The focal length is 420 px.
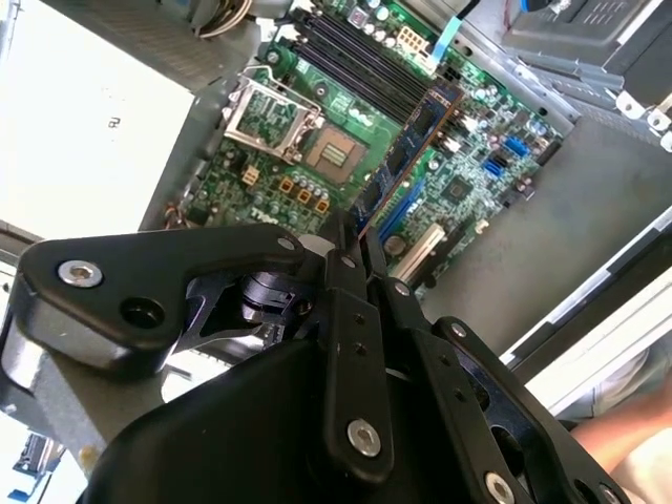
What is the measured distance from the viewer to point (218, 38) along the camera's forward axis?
312 millimetres

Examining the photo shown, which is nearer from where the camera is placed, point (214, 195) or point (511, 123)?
point (511, 123)

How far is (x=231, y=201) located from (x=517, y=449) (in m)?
0.324

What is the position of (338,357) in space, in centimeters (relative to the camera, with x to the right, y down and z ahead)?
(0.1, 2.0, 7.7)

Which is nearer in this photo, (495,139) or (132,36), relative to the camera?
(132,36)

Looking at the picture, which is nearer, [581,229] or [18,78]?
[18,78]

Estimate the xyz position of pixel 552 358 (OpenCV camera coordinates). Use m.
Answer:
(0.139, 0.068, 0.262)

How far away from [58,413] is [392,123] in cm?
31.8

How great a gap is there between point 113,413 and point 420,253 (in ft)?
1.141

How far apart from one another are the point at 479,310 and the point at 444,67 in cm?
19.8

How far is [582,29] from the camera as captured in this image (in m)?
0.229

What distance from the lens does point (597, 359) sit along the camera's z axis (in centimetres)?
51.7

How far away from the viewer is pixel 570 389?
537 mm

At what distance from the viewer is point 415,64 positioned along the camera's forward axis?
0.315m

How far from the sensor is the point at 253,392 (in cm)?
7.0

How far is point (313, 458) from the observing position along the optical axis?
6.2 centimetres

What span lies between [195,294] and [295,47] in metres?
0.262

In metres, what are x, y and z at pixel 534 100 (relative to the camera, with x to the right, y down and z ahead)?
(0.167, -0.126, 0.343)

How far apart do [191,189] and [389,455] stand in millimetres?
349

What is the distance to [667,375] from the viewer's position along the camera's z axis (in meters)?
0.801

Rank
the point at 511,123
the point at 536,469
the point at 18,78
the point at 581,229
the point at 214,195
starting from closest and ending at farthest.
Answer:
the point at 536,469 → the point at 18,78 → the point at 581,229 → the point at 511,123 → the point at 214,195

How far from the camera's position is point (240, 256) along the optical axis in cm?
9.6

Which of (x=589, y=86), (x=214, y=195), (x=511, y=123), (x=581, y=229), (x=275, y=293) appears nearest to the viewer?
(x=275, y=293)
